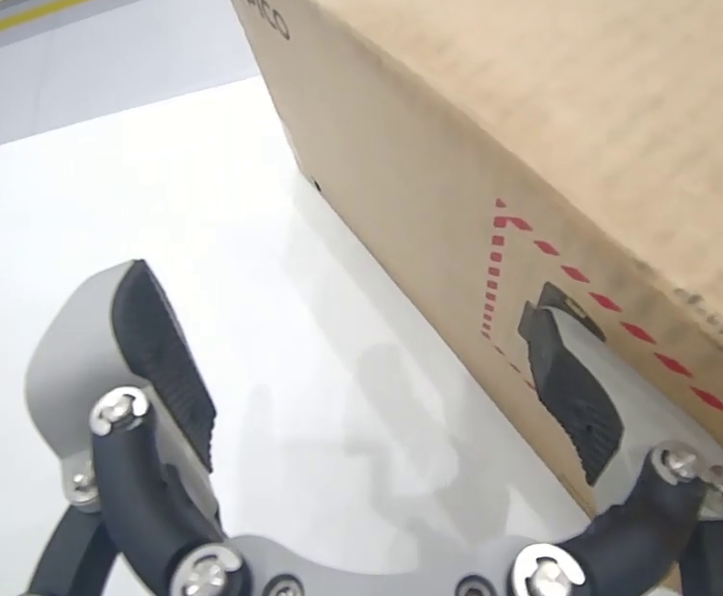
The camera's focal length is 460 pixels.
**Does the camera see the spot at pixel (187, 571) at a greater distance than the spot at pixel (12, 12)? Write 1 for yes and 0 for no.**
0

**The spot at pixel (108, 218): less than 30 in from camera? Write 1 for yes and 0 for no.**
1

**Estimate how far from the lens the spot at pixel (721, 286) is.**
~2.9 in

